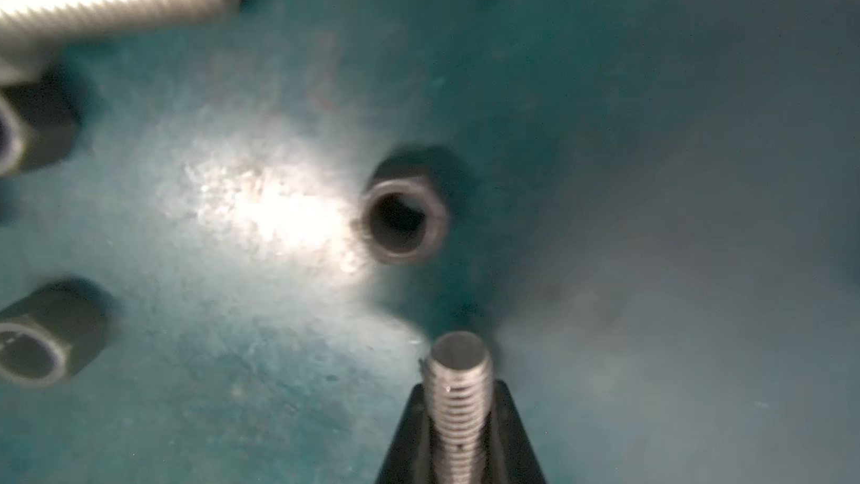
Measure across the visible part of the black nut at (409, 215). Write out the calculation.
True size ~ 2.1 cm
Edges: (361, 215), (449, 215)
Size in the image = 449 - 361 = 88 px
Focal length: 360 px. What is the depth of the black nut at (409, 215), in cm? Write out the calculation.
Distance = focal length * true size / size in the image = 360 * 2.1 / 88 = 8.6 cm
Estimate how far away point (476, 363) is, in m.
0.074
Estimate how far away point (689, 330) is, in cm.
11.2
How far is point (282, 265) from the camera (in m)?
0.099
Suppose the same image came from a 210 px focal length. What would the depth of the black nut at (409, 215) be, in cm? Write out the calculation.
Distance = focal length * true size / size in the image = 210 * 2.1 / 88 = 5.0 cm
